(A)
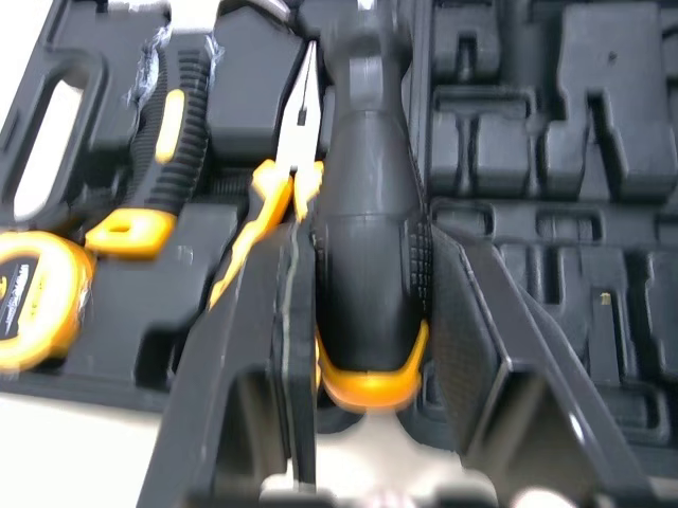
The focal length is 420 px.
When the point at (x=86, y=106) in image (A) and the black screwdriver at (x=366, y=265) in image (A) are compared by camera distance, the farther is the point at (x=86, y=106) in image (A).
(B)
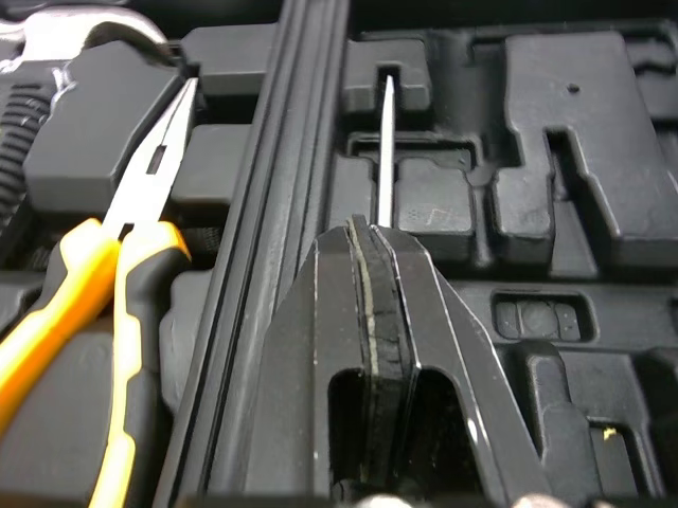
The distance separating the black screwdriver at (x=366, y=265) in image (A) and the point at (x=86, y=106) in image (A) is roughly 167 mm.
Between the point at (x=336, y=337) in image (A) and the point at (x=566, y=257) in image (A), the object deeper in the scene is the point at (x=566, y=257) in image (A).
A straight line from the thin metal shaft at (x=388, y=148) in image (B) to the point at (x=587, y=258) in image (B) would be 66 mm long.
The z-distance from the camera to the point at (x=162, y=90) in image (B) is 148 mm.
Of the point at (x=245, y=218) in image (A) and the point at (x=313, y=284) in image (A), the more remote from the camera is the point at (x=245, y=218) in image (A).
